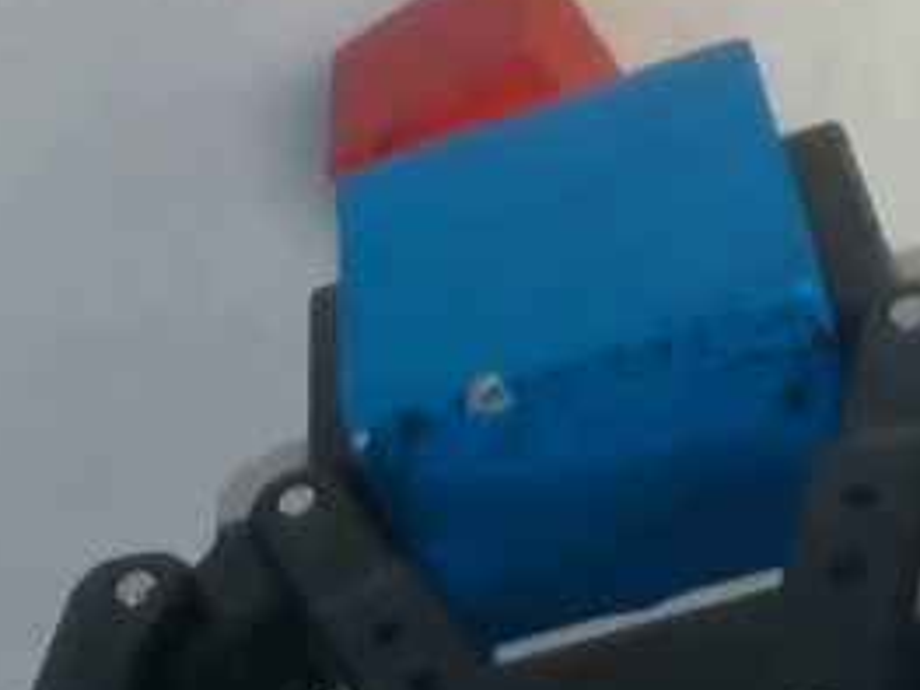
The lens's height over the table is forty-three centimetres.
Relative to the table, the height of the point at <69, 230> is zero centimetres.
